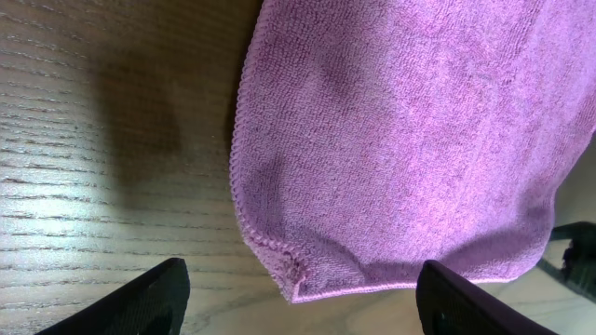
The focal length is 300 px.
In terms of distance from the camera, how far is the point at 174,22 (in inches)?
4.45

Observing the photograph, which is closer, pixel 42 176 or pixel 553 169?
pixel 42 176

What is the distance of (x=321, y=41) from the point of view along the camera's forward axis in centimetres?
14.1

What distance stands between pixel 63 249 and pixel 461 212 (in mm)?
243

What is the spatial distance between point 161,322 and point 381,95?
144 mm

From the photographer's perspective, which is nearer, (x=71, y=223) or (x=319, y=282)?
(x=71, y=223)

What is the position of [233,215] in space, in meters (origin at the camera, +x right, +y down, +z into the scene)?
(-0.033, 0.023, 0.149)

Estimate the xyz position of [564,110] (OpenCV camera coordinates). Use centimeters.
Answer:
(22.2, -4.8, 25.2)

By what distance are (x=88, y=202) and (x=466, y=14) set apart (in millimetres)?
215

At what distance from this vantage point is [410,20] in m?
0.158

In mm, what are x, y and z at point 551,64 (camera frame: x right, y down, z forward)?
(189, -78, 226)

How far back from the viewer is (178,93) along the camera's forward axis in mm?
121

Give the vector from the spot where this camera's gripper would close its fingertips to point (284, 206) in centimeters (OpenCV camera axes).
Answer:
(-0.7, -1.4, 6.2)

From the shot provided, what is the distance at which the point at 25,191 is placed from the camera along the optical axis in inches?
4.25

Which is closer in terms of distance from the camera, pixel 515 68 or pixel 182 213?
pixel 182 213

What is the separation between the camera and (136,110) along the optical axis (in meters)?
0.116

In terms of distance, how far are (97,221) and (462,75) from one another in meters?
0.213

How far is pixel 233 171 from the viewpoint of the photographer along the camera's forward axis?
5.31 inches

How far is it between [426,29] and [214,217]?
150 mm

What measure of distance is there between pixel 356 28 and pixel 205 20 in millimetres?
72

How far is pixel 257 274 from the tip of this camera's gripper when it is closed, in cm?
7.9

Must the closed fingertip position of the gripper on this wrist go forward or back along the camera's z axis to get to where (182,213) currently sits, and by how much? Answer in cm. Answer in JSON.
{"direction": "forward", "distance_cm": 4.2}

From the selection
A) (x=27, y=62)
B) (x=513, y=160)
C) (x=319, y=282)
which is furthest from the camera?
(x=513, y=160)

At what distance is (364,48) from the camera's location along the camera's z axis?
15.3 cm

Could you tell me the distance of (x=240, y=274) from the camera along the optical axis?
16.2 centimetres

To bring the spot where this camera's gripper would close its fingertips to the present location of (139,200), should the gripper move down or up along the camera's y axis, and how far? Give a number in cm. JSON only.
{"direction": "up", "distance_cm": 2.0}

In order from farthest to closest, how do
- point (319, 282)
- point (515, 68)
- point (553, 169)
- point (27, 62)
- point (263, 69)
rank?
point (553, 169) → point (515, 68) → point (319, 282) → point (263, 69) → point (27, 62)
